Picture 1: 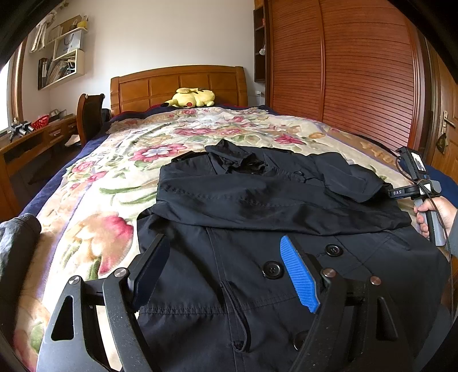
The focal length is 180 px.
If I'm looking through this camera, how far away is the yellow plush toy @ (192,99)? ~138.2 centimetres
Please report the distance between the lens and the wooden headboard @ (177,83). ~145.9 centimetres
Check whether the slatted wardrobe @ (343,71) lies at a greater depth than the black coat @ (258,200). yes
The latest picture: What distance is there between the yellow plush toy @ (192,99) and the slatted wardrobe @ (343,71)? ~122.0 centimetres
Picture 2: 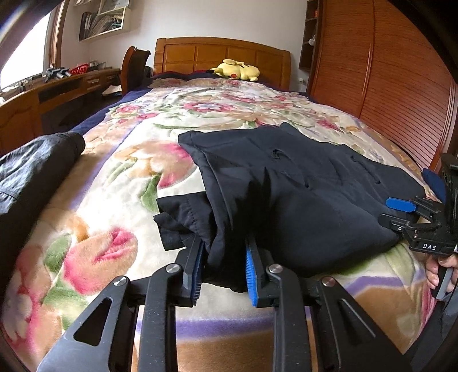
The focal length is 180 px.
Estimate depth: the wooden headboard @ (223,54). ~135.5 centimetres
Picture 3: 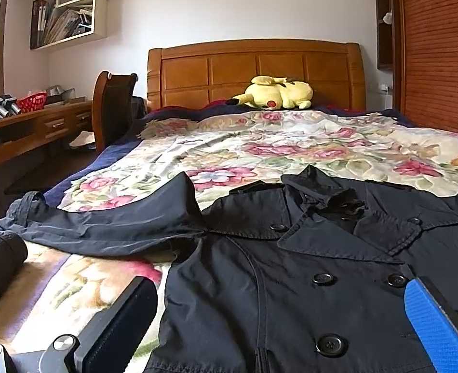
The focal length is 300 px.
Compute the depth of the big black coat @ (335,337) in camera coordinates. ~21.5 centimetres
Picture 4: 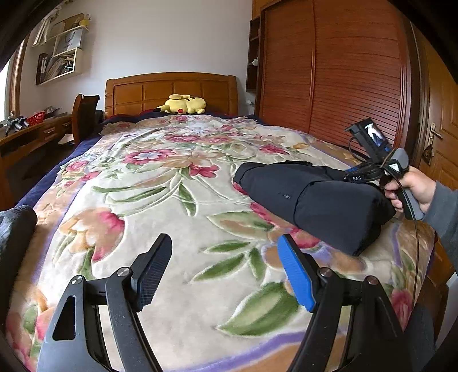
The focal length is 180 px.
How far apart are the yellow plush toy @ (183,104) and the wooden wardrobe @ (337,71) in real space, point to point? ~128.3 centimetres
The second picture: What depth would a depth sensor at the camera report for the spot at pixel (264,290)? ~6.5 centimetres
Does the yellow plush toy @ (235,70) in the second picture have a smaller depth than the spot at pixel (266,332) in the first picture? no
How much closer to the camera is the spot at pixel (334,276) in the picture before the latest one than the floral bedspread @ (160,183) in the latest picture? 12.5 centimetres
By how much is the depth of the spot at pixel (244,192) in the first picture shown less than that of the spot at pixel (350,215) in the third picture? 14.1 centimetres
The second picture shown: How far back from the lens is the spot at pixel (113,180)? ~22.2 centimetres
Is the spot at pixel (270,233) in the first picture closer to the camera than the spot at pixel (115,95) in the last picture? yes
